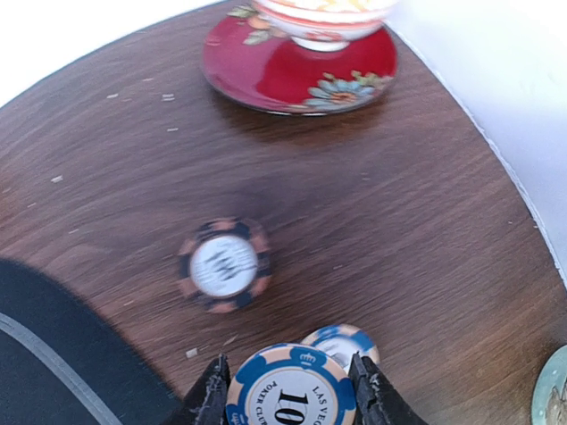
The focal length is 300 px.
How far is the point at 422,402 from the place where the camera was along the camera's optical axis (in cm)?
13.5

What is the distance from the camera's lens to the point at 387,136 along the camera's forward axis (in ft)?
0.651

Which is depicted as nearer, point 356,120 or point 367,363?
point 367,363

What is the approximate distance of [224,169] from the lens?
19.2 cm

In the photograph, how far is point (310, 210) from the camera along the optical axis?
0.180 metres

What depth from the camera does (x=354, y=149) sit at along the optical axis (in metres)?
0.195

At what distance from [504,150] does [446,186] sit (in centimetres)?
12.8

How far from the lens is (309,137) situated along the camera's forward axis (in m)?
0.199

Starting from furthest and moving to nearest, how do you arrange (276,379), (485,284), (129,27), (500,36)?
1. (129,27)
2. (500,36)
3. (485,284)
4. (276,379)

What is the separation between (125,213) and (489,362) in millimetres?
252

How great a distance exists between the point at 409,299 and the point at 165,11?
1.181 feet

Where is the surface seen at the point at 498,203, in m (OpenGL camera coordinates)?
(0.152, 0.006, -0.177)

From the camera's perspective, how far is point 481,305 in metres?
0.153

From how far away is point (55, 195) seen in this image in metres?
0.190

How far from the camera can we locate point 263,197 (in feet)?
0.602

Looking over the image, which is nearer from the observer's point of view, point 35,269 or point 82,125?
point 35,269

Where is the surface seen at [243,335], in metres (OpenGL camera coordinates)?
(-0.022, -0.066, -0.154)

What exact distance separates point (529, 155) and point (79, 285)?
0.376m

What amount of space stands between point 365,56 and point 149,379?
26.8 cm

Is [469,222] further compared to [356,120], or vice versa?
[356,120]

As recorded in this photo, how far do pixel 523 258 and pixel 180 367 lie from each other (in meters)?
0.230

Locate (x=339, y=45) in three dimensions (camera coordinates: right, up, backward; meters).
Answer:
(0.043, 0.129, -0.207)

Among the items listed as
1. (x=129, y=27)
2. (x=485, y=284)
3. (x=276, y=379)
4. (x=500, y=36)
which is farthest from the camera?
(x=129, y=27)
